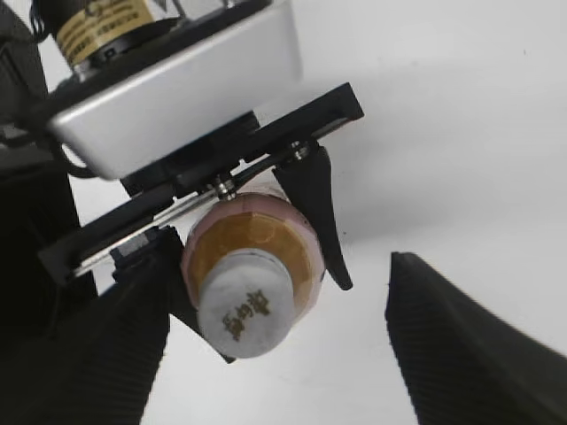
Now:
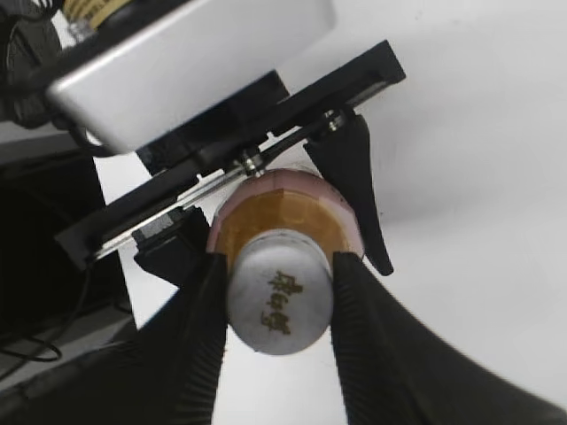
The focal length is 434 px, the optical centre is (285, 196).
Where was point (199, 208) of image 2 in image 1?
[173, 228]
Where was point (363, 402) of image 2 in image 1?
on the gripper
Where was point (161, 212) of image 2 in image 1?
[138, 232]
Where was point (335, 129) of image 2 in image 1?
[300, 158]
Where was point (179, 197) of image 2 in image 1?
[155, 217]
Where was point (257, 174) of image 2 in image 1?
[228, 197]
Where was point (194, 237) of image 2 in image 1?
[168, 256]
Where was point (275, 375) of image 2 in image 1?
[240, 393]
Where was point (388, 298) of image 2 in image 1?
on the gripper
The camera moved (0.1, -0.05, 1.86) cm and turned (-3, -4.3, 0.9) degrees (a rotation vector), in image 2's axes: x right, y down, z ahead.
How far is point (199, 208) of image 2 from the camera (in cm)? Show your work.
Match in image 1: (173, 228)
Lens distortion: small
With the camera's turn undone = (173, 228) rotated by (3, 4.3, -0.9) degrees = (208, 206)
Shift in x = 208 - 199 = 9 px, too small to triangulate
Estimated depth ~ 20.6 cm
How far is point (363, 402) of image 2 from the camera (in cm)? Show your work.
Match in image 1: it moves with the camera, so can't triangulate
Estimated depth ~ 8.5 cm
